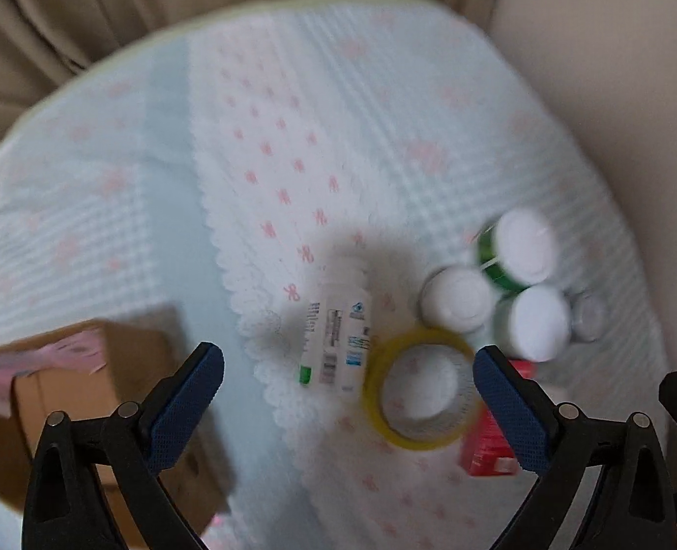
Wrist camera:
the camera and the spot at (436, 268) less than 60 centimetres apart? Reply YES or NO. YES.
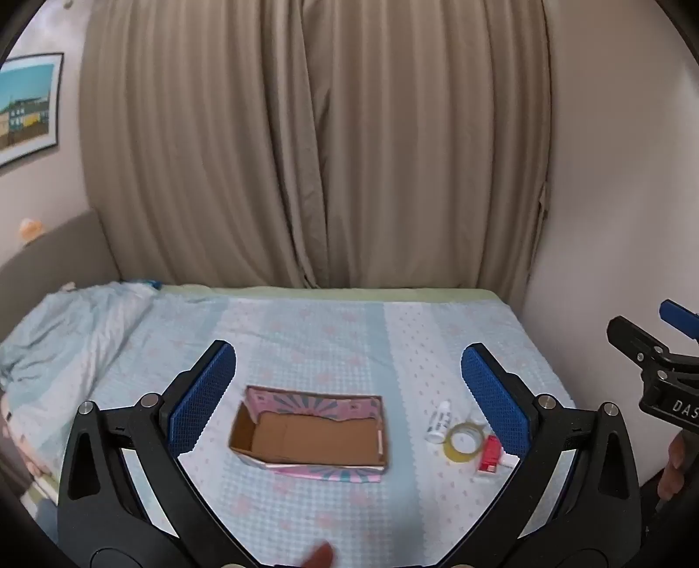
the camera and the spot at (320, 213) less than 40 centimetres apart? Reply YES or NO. NO.
